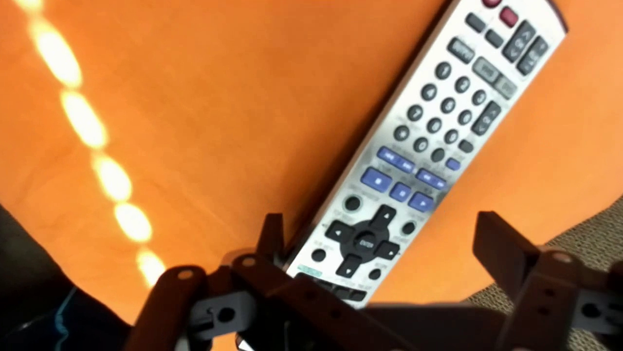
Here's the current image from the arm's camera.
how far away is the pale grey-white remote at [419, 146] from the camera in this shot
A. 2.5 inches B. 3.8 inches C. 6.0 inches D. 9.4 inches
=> C
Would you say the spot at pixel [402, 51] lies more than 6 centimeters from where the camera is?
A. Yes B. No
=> A
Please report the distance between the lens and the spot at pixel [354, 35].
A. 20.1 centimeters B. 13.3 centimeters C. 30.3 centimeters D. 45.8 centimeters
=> B
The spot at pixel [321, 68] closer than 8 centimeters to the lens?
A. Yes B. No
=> B
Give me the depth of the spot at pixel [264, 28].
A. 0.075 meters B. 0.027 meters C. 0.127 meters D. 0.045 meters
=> C
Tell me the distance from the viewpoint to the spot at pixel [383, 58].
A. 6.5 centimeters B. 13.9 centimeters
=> B
